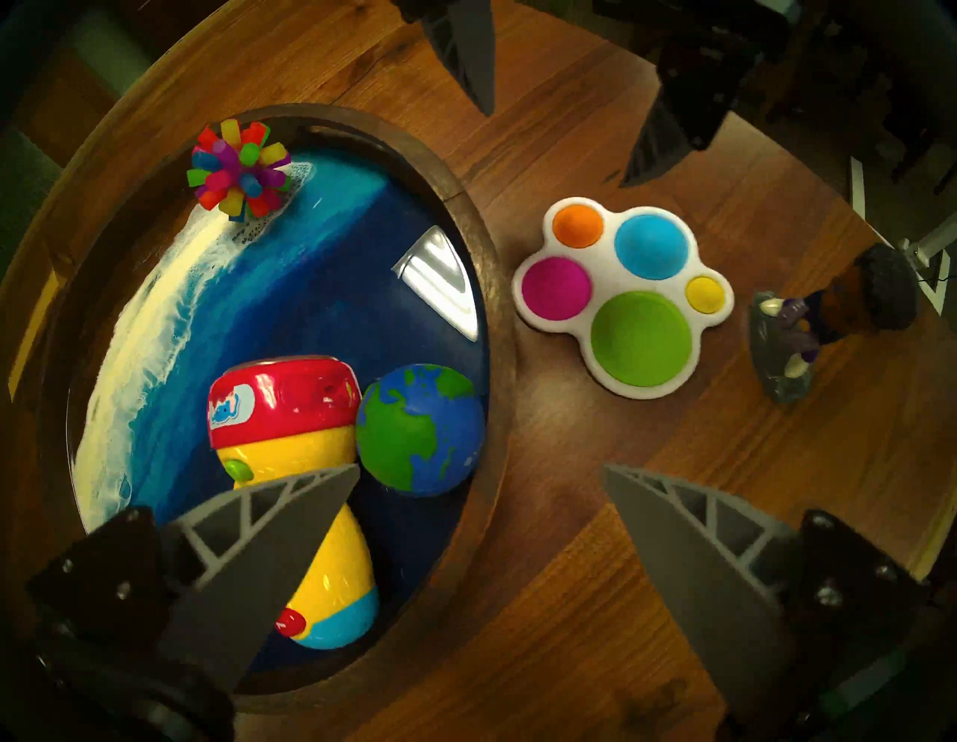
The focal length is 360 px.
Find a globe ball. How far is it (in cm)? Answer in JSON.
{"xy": [420, 435], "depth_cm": 15.1}
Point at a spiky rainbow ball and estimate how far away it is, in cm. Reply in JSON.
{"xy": [238, 168], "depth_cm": 21.6}
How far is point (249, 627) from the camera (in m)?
0.064
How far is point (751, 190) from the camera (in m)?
0.233
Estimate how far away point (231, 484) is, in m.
0.225
